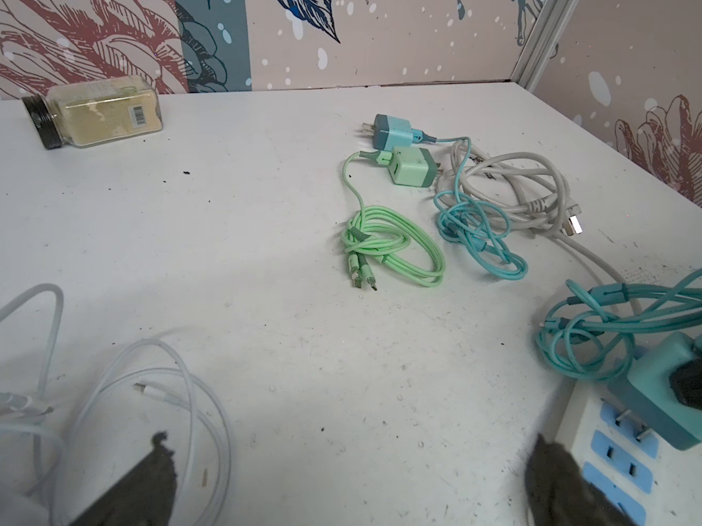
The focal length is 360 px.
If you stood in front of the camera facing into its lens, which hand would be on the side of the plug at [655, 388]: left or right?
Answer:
left
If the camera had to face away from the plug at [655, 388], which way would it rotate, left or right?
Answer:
left
